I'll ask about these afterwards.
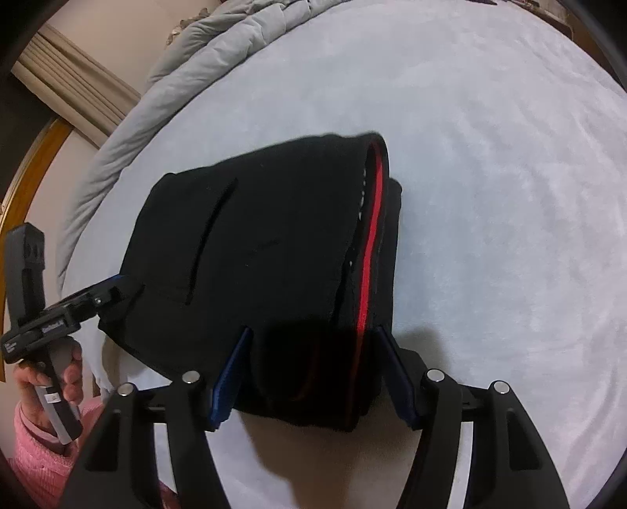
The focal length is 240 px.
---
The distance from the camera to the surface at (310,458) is 12.3 centimeters.
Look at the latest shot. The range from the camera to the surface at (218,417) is 6.2 centimeters.
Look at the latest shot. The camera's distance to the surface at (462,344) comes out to 11.2 centimeters.
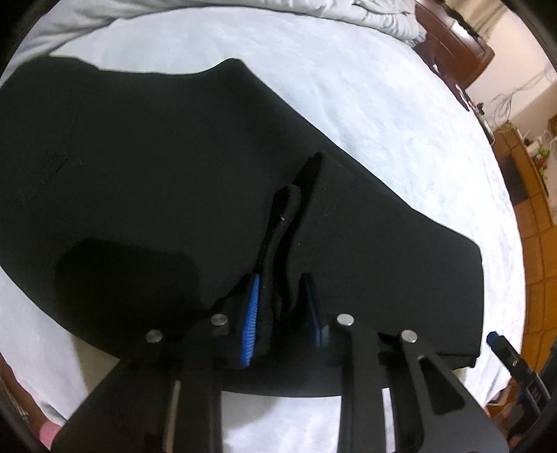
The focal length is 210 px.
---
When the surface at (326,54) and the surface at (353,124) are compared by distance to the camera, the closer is the surface at (353,124).
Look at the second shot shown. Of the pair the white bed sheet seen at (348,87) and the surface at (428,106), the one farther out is the surface at (428,106).
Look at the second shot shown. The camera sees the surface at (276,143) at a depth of 15.4 centimeters.
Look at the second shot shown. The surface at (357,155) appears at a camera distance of 21.0 centimeters.
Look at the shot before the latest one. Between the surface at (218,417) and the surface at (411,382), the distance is 6.4 centimeters.
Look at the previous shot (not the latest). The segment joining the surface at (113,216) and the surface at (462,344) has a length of 64.6 centimeters.
